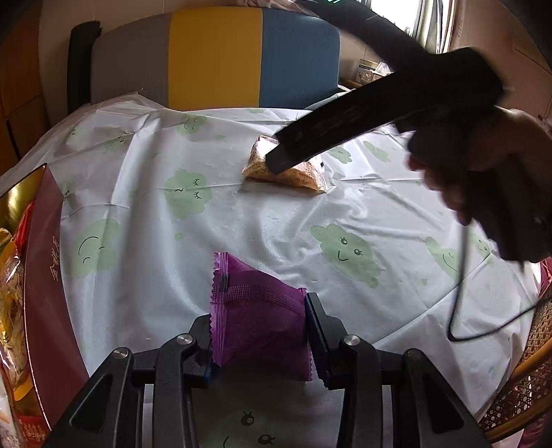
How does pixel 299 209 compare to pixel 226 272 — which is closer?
pixel 226 272

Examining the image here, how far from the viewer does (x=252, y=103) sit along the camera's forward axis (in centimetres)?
81.1

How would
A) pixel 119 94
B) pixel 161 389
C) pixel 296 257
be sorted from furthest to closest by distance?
1. pixel 119 94
2. pixel 296 257
3. pixel 161 389

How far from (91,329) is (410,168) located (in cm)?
24.3

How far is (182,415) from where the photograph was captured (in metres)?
0.04

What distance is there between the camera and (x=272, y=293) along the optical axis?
0.09 m

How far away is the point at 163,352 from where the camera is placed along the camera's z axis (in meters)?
0.06

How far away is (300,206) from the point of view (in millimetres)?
193

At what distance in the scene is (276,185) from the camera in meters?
0.21

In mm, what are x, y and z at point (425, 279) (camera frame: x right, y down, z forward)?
(130, 45, 154)

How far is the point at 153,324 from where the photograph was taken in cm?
10.1

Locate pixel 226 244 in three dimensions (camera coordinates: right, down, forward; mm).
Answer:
(-34, 14, 150)

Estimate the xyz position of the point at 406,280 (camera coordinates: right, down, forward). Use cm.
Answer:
(10.5, 4.3, 15.1)

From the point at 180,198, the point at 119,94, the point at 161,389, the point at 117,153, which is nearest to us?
the point at 161,389

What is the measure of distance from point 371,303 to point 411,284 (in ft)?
0.16

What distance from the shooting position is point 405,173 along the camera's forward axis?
0.30 meters

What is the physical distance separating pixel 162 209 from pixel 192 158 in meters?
0.08

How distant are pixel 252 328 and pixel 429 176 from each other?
0.14 m

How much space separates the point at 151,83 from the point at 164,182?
0.78 meters

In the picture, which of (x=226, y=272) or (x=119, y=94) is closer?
(x=226, y=272)

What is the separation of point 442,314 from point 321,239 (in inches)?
4.85

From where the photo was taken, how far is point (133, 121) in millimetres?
301

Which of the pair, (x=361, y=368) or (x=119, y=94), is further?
(x=119, y=94)
